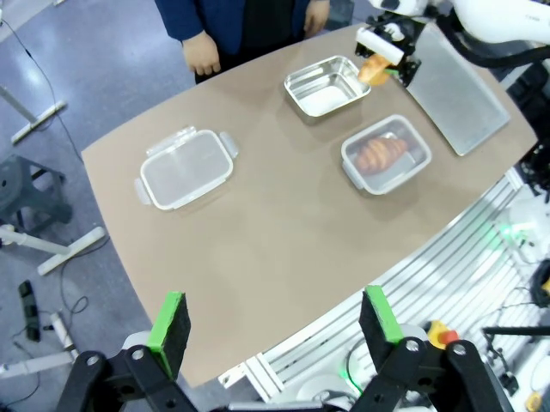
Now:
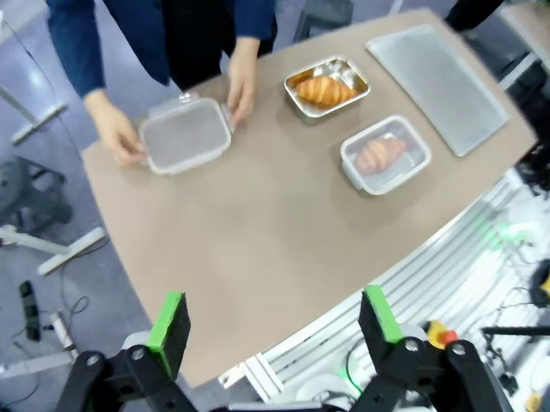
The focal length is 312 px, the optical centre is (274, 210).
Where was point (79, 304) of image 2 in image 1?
[79, 304]
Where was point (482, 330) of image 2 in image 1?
[483, 330]
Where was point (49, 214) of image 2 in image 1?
[49, 213]
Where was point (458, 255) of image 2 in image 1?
[459, 255]
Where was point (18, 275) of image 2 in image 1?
[18, 275]
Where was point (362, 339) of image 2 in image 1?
[362, 339]
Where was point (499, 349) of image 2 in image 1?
[500, 349]
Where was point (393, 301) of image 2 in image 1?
[393, 301]
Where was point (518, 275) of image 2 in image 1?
[519, 274]
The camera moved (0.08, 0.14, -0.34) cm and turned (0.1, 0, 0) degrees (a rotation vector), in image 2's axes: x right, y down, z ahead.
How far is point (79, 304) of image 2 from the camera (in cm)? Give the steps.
In image 1: (79, 304)
Lens distortion: too large to triangulate
Depth by eye ~ 140.2 cm
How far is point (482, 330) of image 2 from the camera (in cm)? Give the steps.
In image 1: (483, 330)
Lens distortion: too large to triangulate
Depth by eye ~ 67.7 cm
